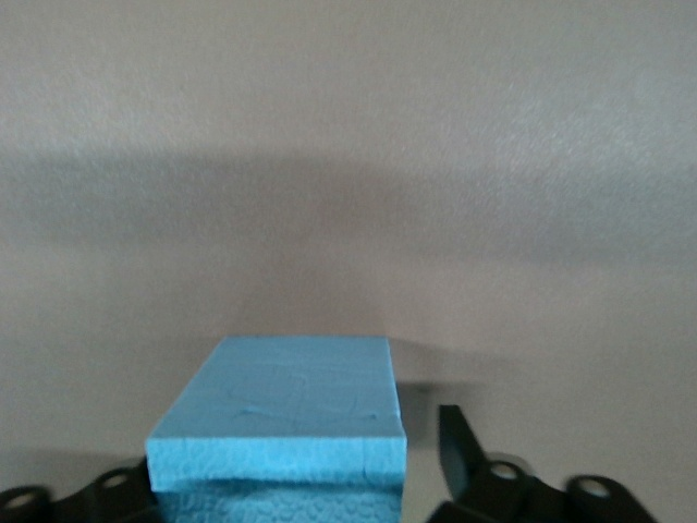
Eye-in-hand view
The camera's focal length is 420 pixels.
Input: how far left or right do the fingers have to go to be in line with the blue cube at [285, 420]
Output: 0.5 cm left
